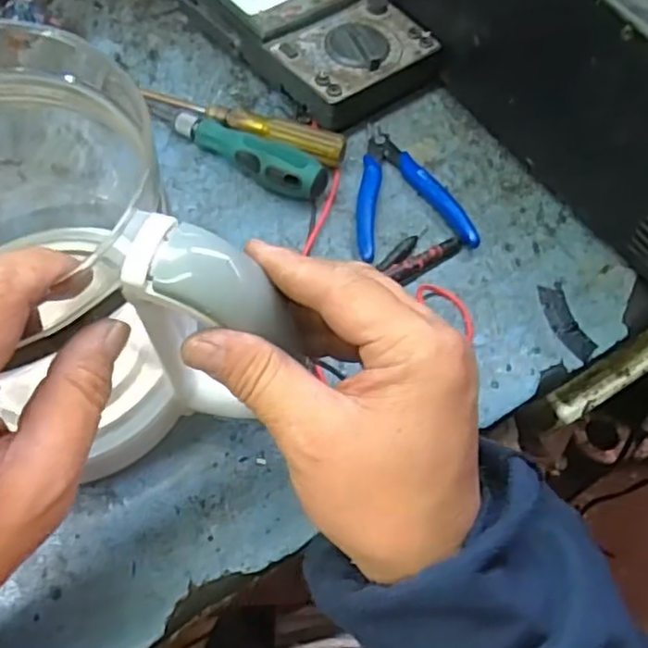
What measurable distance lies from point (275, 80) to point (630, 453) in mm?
1021

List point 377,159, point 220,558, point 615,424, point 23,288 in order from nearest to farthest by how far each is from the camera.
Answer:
point 23,288
point 220,558
point 377,159
point 615,424

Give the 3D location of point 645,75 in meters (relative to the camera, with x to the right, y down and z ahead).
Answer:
(0.178, -0.137, 0.372)

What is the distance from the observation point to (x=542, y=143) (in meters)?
0.47

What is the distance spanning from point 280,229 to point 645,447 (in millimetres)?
1023

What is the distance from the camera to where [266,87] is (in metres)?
0.52

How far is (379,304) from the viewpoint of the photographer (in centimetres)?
24.8

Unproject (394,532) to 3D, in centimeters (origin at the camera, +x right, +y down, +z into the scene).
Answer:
(2.5, 7.3, 23.6)

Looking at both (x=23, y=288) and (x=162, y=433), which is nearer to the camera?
(x=23, y=288)

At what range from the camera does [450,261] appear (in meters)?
0.46

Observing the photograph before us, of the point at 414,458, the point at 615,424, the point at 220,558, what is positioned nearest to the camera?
the point at 414,458

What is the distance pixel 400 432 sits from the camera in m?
0.23

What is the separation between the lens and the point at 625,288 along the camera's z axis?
1.466 feet

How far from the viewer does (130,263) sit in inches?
9.71

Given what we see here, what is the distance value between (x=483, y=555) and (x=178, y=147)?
368 mm

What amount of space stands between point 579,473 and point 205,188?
967 mm

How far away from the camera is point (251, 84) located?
1.722ft

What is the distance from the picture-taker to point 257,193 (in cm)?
47.1

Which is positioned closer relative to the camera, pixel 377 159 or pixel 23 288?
pixel 23 288

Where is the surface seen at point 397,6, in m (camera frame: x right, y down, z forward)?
(0.057, -0.245, 0.520)

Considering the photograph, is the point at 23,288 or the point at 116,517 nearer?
the point at 23,288

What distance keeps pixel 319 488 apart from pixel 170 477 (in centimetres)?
16.1

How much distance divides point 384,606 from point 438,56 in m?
0.41
